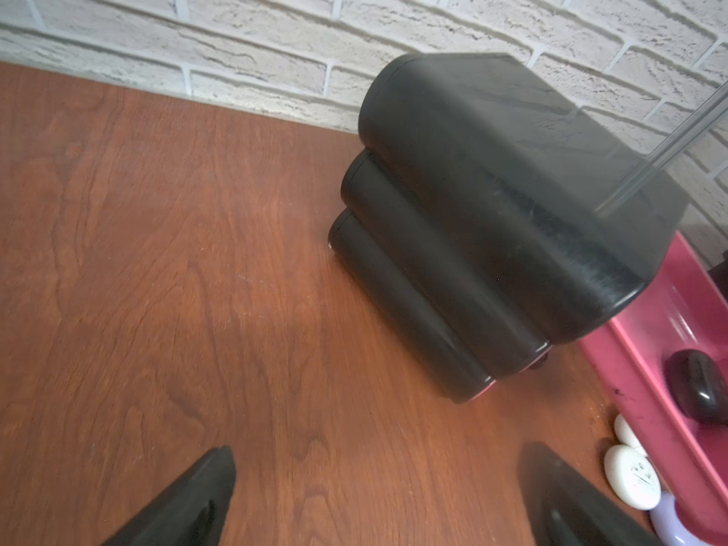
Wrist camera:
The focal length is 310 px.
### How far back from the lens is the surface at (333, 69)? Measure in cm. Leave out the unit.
45

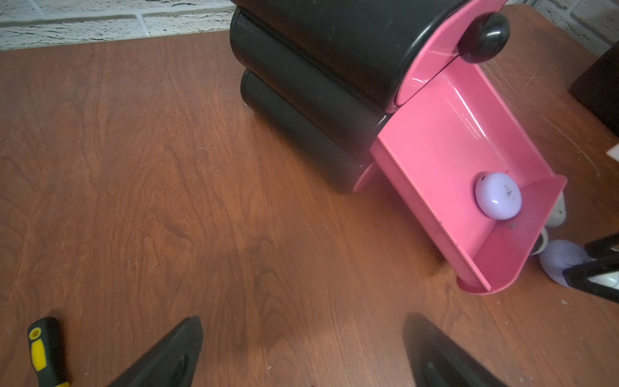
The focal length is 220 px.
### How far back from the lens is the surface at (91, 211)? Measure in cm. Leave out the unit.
25

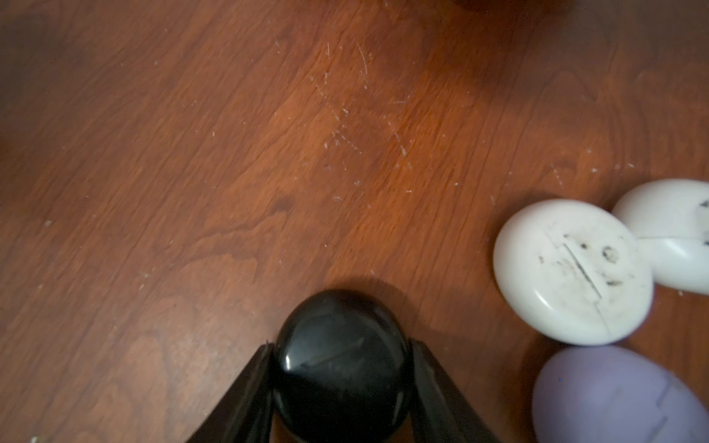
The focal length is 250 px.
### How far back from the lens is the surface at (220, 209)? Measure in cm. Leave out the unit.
11

